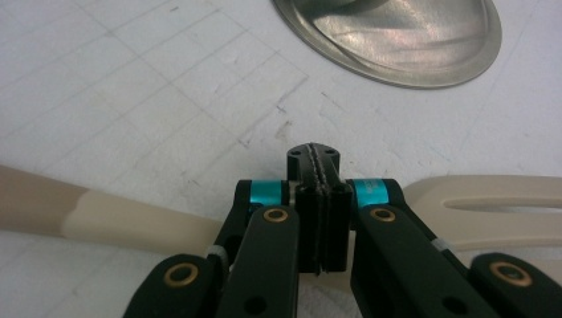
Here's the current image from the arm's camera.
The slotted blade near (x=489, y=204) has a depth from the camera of 102mm.
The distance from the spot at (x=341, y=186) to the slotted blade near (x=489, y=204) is 67mm.
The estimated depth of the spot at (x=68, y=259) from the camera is 88mm.
